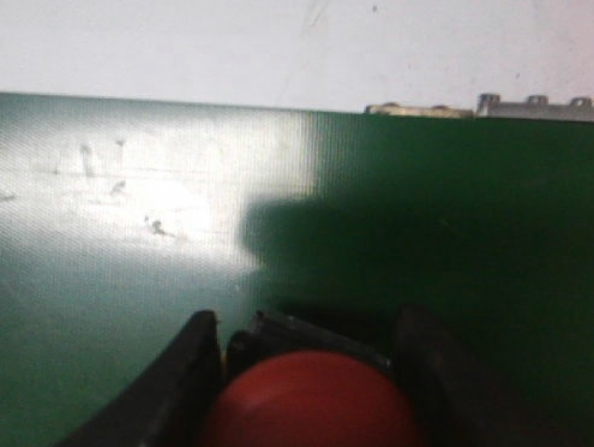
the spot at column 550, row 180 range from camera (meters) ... 0.178
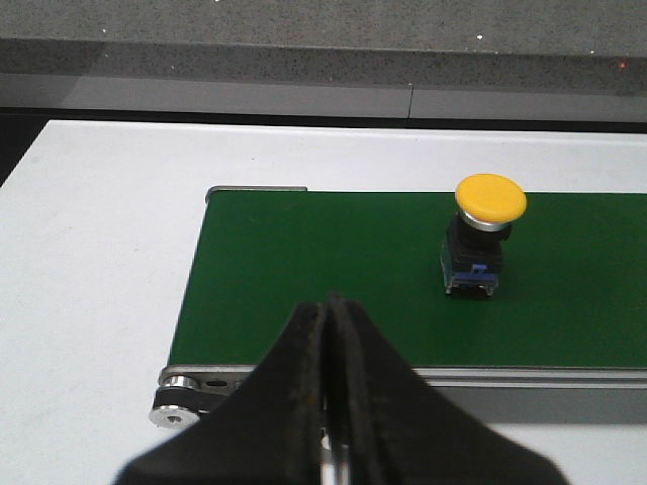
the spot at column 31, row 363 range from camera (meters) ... 0.357
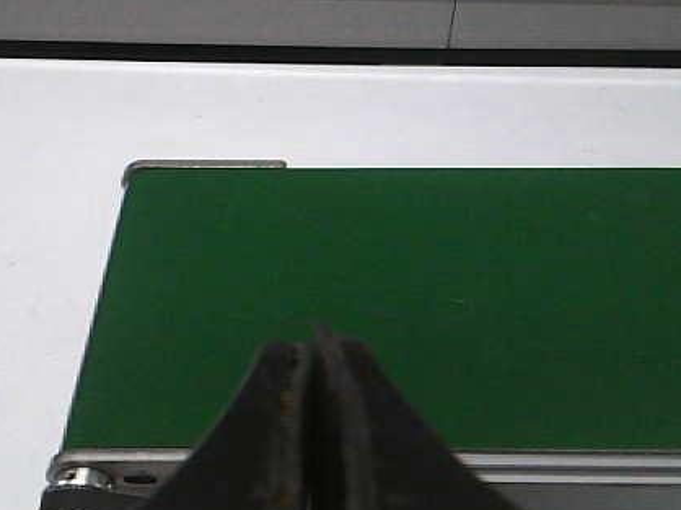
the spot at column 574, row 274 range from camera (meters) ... 0.351
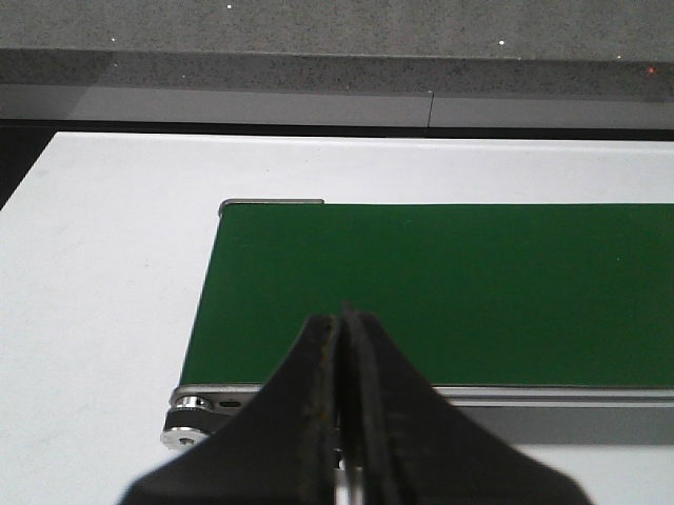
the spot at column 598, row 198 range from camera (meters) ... 0.503
